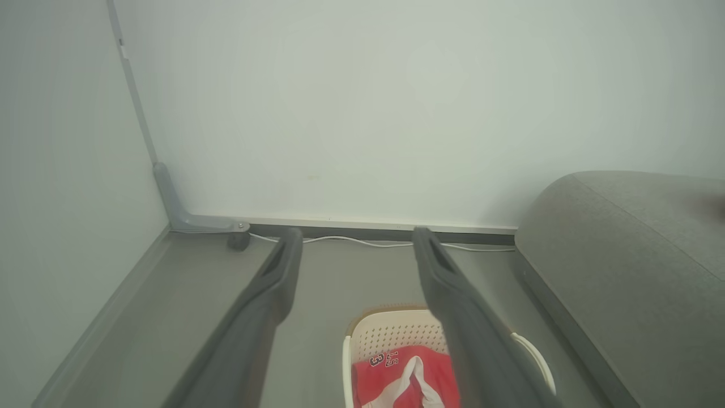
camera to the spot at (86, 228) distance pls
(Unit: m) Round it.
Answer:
around 0.48 m
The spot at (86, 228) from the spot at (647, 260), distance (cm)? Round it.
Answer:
around 98 cm
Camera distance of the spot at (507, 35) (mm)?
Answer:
around 585 mm
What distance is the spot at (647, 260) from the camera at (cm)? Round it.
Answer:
around 43 cm
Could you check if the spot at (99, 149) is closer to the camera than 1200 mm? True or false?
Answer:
true
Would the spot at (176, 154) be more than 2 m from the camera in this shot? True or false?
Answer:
false
